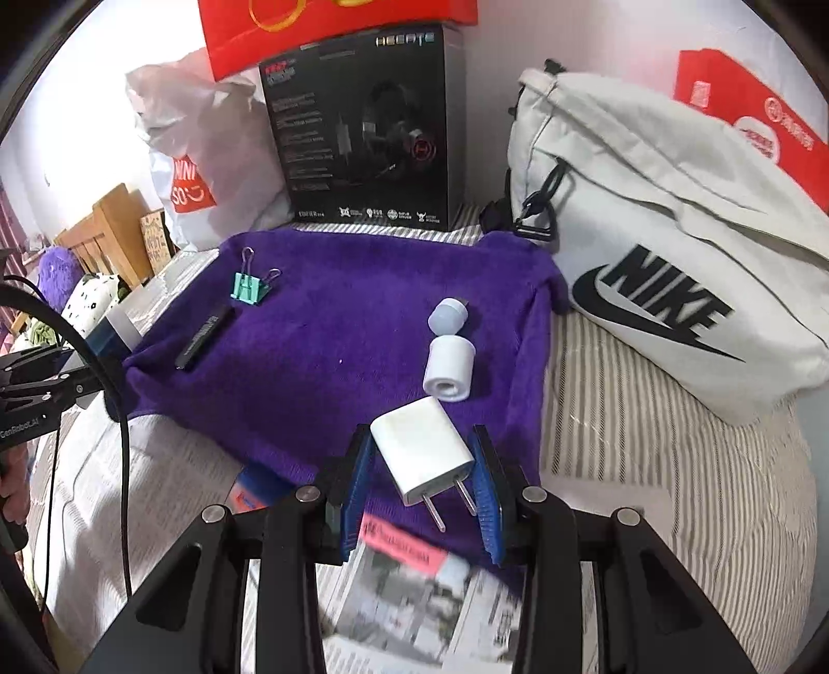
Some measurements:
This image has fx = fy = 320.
On the horizontal interval spanning the centers of the pale cap at <448, 317> and the black stick at <203, 337>, which end, right or left, is the black stick at <203, 337> at? left
Which piece, right or left, would the black stick at <203, 337> land in if the picture were sliced top to bottom at a point between the black stick at <203, 337> and the white roll at <449, 374>? left
